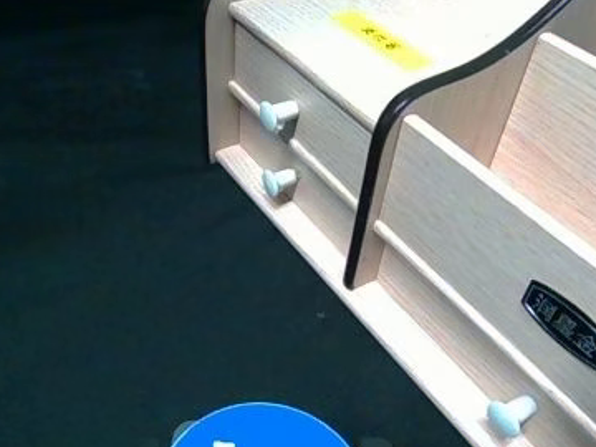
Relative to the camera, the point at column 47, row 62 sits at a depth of 39.6 cm.
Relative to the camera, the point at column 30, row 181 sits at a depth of 31.6 cm.
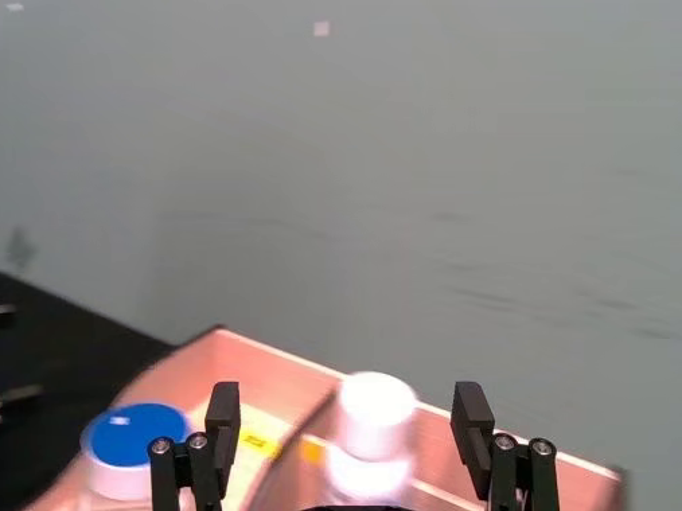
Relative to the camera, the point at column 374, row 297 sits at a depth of 48.8 cm.
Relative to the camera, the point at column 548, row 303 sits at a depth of 41.6 cm.
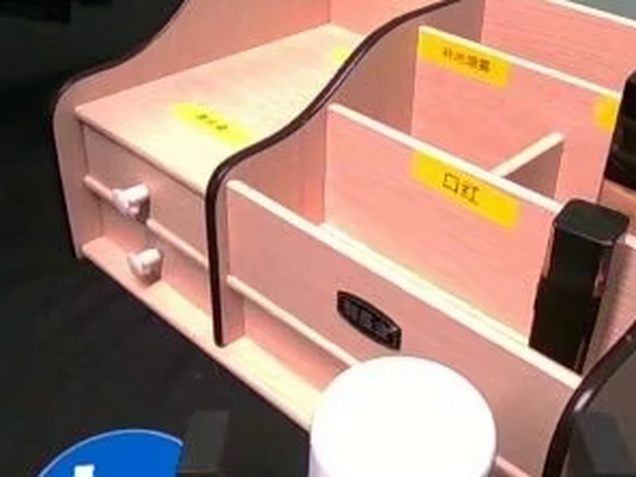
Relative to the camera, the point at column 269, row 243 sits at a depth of 32.8 cm.
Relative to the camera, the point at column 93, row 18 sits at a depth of 72.5 cm.
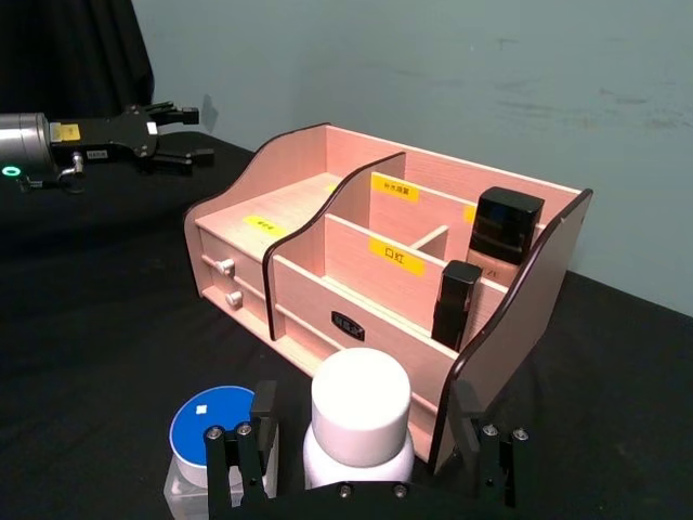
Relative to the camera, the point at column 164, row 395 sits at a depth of 32.3 cm.
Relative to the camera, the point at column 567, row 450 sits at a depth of 28.5 cm.
